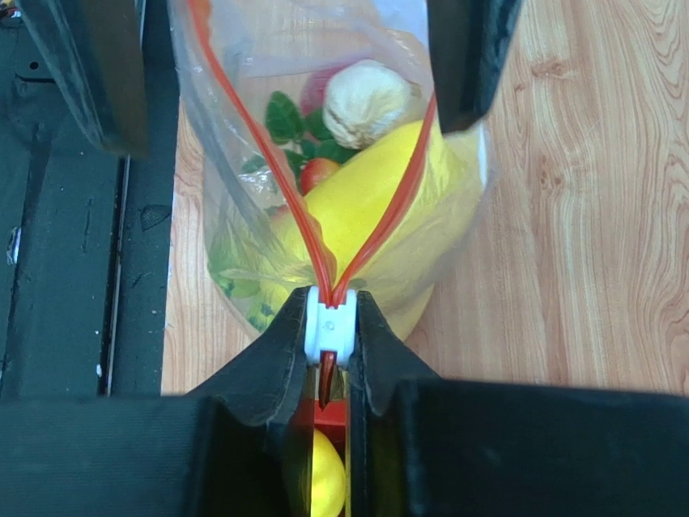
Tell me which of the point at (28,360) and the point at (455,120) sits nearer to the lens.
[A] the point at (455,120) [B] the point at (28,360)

[A]

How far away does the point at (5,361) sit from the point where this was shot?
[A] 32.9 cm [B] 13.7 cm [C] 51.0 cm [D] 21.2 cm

[A]

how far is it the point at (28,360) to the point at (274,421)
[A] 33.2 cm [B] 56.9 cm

[A]

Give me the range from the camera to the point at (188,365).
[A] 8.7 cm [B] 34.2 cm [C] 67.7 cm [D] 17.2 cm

[B]

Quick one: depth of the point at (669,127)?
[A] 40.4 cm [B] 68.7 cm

[A]

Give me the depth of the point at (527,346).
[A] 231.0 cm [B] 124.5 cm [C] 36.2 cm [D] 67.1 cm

[C]

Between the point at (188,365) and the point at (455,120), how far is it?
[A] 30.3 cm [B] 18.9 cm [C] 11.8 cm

[A]

